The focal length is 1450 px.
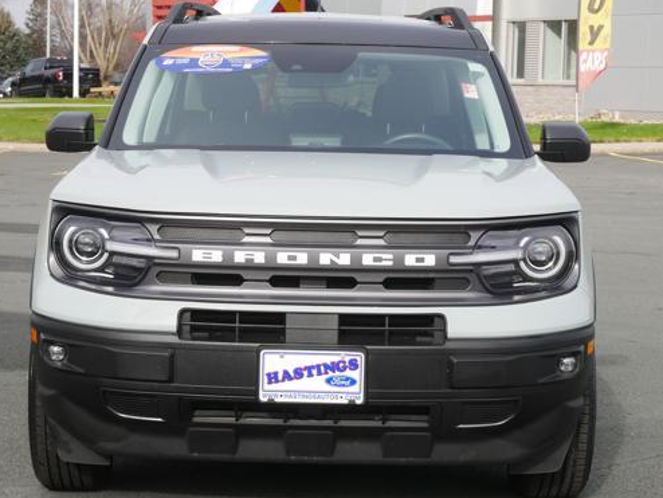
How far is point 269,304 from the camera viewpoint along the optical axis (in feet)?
15.2

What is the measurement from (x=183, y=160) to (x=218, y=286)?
0.84 metres

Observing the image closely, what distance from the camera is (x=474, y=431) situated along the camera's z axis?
476 cm

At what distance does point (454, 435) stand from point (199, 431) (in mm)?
834

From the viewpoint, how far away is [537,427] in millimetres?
4840

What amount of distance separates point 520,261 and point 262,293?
0.86 meters

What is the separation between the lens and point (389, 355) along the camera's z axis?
459 cm

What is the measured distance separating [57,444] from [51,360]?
1.20ft

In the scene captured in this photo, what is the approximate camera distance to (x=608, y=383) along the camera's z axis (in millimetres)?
7412

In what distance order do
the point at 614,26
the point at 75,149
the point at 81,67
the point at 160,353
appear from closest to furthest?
the point at 160,353 → the point at 75,149 → the point at 614,26 → the point at 81,67

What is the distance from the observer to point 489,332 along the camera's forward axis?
466 cm

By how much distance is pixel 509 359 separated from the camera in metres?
4.67

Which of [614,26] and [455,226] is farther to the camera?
[614,26]

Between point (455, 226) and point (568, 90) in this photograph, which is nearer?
point (455, 226)

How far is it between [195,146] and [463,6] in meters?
34.9

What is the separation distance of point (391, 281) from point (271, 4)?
78.5 feet

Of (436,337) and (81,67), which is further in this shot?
(81,67)

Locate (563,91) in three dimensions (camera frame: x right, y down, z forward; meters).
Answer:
(6.17, -4.19, 38.92)

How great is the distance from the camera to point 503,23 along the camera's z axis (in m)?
39.8

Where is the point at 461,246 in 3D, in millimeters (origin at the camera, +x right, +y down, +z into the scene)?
(421, -9, 4731)

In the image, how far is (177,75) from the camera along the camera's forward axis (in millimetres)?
6211

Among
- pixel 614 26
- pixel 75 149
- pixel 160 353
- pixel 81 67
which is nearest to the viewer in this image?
pixel 160 353

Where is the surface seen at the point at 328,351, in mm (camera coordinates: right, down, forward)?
(-11, 323, 4594)
